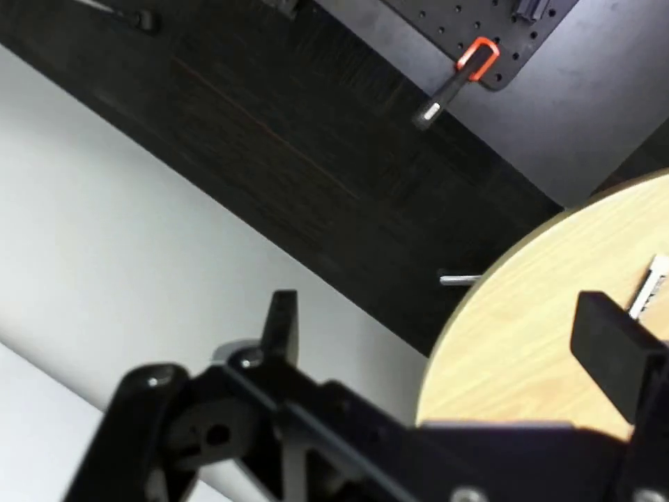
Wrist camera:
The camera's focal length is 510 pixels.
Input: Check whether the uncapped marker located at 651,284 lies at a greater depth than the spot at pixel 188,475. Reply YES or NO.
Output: YES
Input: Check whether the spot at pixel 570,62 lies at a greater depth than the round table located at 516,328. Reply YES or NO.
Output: NO
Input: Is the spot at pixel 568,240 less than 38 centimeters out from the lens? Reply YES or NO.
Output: NO
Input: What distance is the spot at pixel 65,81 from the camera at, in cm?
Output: 135.6 centimeters
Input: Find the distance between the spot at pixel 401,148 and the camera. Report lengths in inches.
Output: 51.2 inches
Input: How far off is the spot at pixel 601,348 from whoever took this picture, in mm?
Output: 141 millimeters
